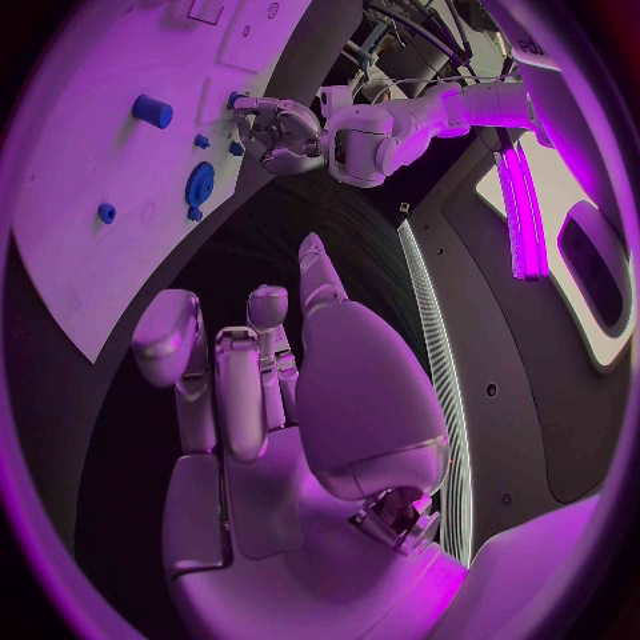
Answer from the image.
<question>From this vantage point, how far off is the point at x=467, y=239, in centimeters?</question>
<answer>It's roughly 145.8 centimeters from the lens.</answer>
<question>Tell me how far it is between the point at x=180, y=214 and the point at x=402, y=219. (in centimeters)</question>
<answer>Looks like 332.0 centimeters.</answer>
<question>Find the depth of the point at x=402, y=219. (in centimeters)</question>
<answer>That's 274.5 centimeters.</answer>
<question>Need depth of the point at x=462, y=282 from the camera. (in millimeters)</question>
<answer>Depth: 1408 millimeters.</answer>
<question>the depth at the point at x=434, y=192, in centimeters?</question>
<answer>The depth is 218.0 centimeters.</answer>
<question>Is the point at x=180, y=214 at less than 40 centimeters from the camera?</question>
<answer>Yep</answer>
